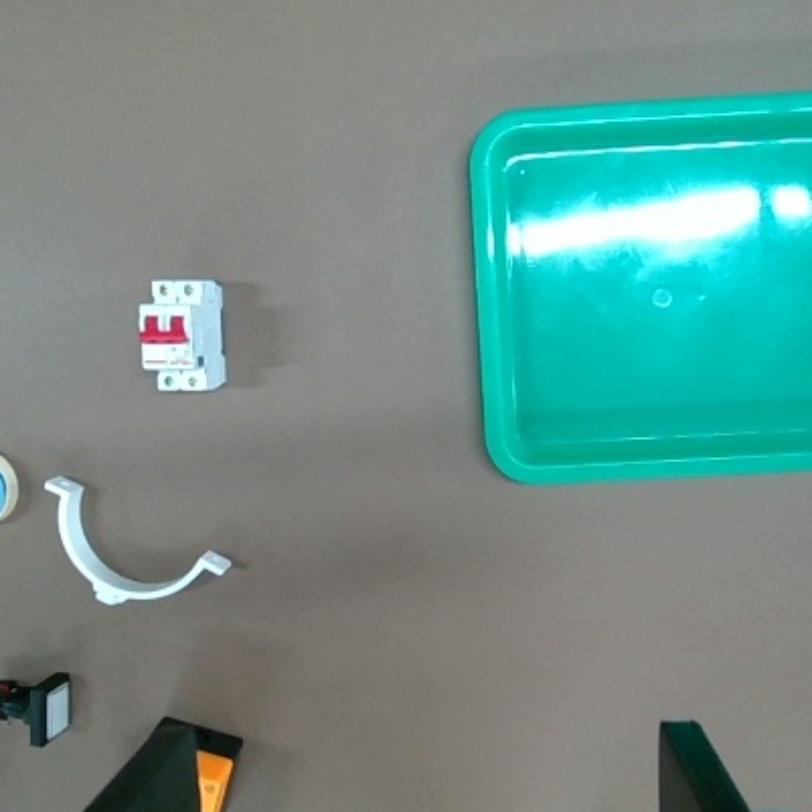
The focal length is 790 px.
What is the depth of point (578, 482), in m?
0.586
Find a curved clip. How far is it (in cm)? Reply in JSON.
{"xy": [114, 590], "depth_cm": 61.6}
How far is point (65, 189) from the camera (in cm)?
57.8
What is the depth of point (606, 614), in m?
0.629
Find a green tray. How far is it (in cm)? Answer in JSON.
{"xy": [711, 276], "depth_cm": 57.9}
